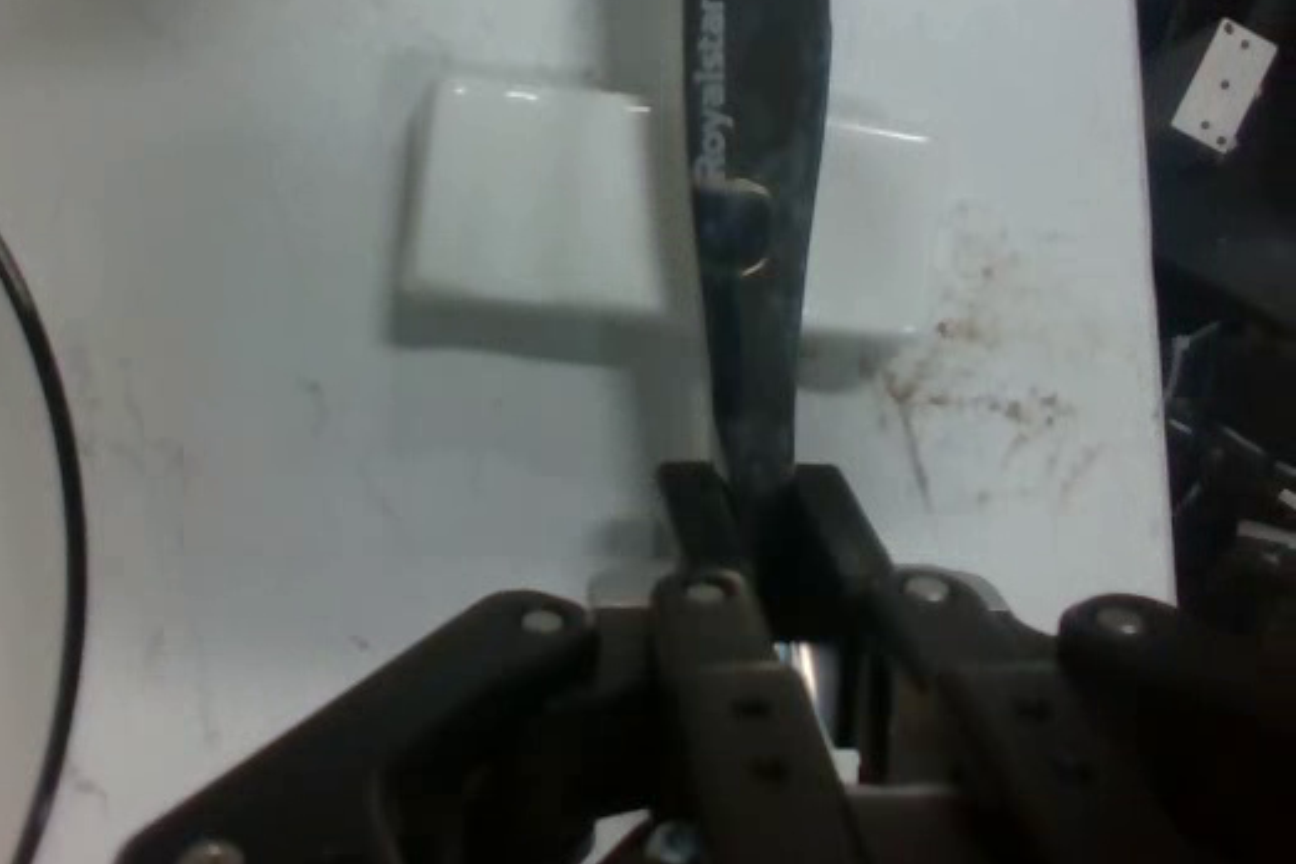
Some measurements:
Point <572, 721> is 82 mm above the table.
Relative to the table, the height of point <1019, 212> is 0 mm.
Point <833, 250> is 15 mm above the table.
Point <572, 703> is 83 mm above the table.
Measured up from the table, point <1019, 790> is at 114 mm.
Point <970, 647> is 88 mm above the table.
